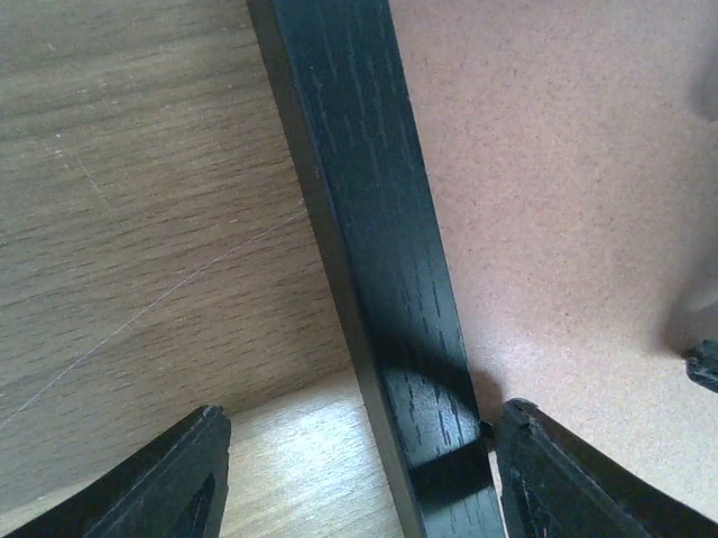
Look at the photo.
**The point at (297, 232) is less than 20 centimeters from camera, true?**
Yes.

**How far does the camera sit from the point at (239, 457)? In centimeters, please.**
Close to 10.3 centimeters.

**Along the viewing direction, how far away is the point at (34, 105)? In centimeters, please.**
I'd estimate 7.9 centimeters.

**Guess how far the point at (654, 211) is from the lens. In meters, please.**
0.097 meters.

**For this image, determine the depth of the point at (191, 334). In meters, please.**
Maybe 0.095 meters.

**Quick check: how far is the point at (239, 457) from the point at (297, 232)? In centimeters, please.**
The distance is about 5.5 centimeters.

